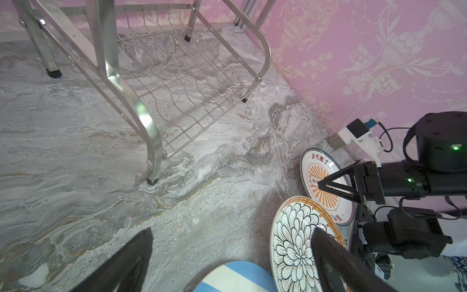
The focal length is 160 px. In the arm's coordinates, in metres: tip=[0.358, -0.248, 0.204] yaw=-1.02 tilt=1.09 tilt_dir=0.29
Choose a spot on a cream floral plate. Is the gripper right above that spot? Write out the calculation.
Cream floral plate: pixel (300, 215)
Spot straight below the gripper: (170, 248)
Error right in the picture ≈ 0.267 m
Error up in the picture ≈ 0.061 m
Picture right, in the arm's axes = (cos(yaw), sin(yaw)) = (cos(-1.02), sin(-1.02)) = (0.523, -0.852)
Picture up, in the arm's axes = (-sin(yaw), cos(yaw)) = (0.852, 0.523)
Move = error right × picture right + error up × picture up = 0.267 × (0.523, -0.852) + 0.061 × (0.852, 0.523) = (0.192, -0.196) m
Target = tip + move = (0.358, -0.248) + (0.192, -0.196) = (0.550, -0.444) m
Distance to move = √(0.192² + (-0.196)²) = 0.274 m
Lined up (within 0.02 m)? 0.274 ≥ 0.02, so no
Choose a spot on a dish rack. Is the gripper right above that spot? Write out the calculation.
Dish rack: pixel (172, 81)
Spot straight below the gripper: (170, 248)
Error right in the picture ≈ -0.054 m
Error up in the picture ≈ 0.304 m
Picture right, in the arm's axes = (cos(yaw), sin(yaw)) = (cos(-1.02), sin(-1.02)) = (0.523, -0.852)
Picture up, in the arm's axes = (-sin(yaw), cos(yaw)) = (0.852, 0.523)
Move = error right × picture right + error up × picture up = -0.054 × (0.523, -0.852) + 0.304 × (0.852, 0.523) = (0.231, 0.205) m
Target = tip + move = (0.358, -0.248) + (0.231, 0.205) = (0.589, -0.043) m
Distance to move = √(0.231² + 0.205²) = 0.309 m
Lined up (within 0.02 m)? 0.309 ≥ 0.02, so no
